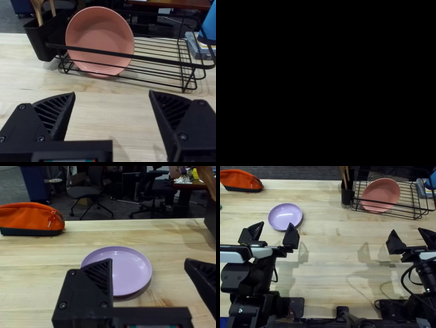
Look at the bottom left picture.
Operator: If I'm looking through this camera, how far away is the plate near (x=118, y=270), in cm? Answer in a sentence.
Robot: The photo places the plate near (x=118, y=270) at a depth of 42.1 centimeters.
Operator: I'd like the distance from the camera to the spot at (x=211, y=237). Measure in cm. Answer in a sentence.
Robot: The range from the camera to the spot at (x=211, y=237) is 54.0 centimeters.
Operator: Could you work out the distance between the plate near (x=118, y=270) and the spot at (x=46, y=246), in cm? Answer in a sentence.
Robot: The distance separating the plate near (x=118, y=270) and the spot at (x=46, y=246) is roughly 25.7 centimeters.
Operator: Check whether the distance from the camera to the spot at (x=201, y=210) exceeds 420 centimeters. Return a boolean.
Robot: False
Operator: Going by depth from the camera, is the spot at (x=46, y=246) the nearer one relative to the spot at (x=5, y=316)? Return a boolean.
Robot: False
